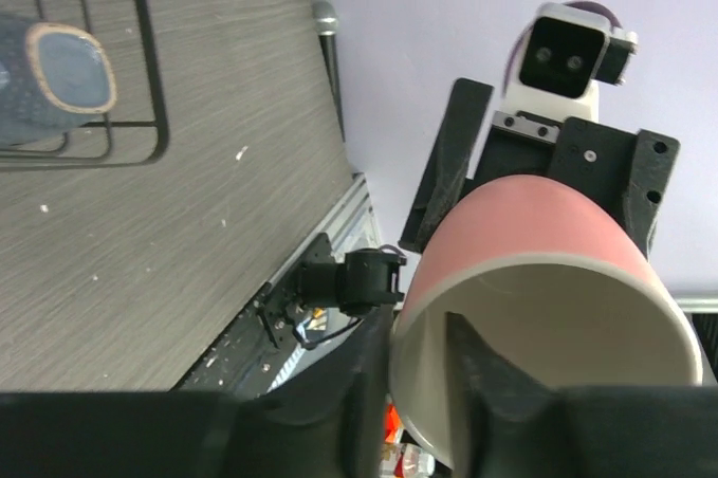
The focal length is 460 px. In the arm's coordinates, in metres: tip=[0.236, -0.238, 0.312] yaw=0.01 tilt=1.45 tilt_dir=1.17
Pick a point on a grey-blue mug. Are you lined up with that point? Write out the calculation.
Grey-blue mug: at (44, 78)
Spot straight below the gripper: left of the picture
Offset right in the picture ≈ -0.015 m (measured in the arm's xy plane; from this camera angle, the point appears right of the landing spot)
Offset up in the picture ≈ 0.115 m
Picture right, in the arm's axes = (cos(yaw), sin(yaw)) = (cos(0.01), sin(0.01)) = (1.000, 0.010)
Picture up, in the arm's axes = (-sin(yaw), cos(yaw)) = (-0.010, 1.000)
Move = offset right × picture right + offset up × picture up = -0.015 × (1.000, 0.010) + 0.115 × (-0.010, 1.000) = (-0.016, 0.115) m
Target = tip + move = (0.236, -0.238) + (-0.016, 0.115) = (0.220, -0.123) m
Length of the move = √((-0.016)² + 0.115²) = 0.116 m
Lined up (within 0.02 m)? 0.116 ≥ 0.02, so no
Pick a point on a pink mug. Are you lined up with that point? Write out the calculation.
Pink mug: at (586, 296)
Spot straight below the gripper: left of the picture
Offset right in the picture ≈ 0.027 m
Offset up in the picture ≈ 0.007 m
Picture right, in the arm's axes = (cos(yaw), sin(yaw)) = (cos(0.01), sin(0.01)) = (1.000, 0.010)
Picture up, in the arm's axes = (-sin(yaw), cos(yaw)) = (-0.010, 1.000)
Move = offset right × picture right + offset up × picture up = 0.027 × (1.000, 0.010) + 0.007 × (-0.010, 1.000) = (0.027, 0.007) m
Target = tip + move = (0.236, -0.238) + (0.027, 0.007) = (0.263, -0.231) m
Length of the move = √(0.027² + 0.007²) = 0.028 m
Lined up (within 0.02 m)? 0.028 ≥ 0.02, so no
